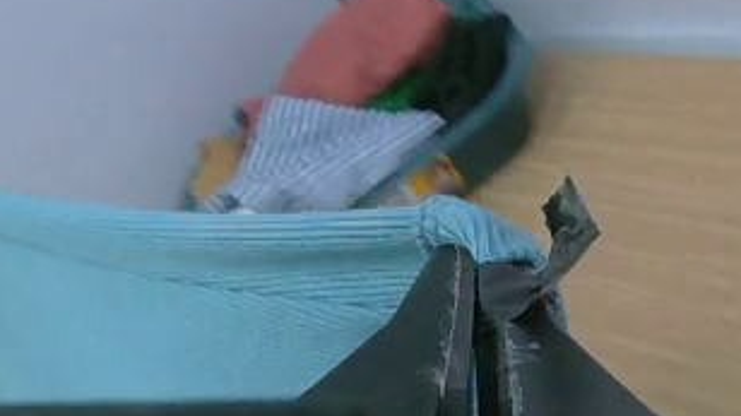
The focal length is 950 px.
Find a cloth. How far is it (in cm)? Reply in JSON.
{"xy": [388, 25], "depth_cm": 88.7}
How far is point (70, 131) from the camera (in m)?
0.875
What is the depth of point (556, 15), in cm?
94.1
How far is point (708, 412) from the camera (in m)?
0.610
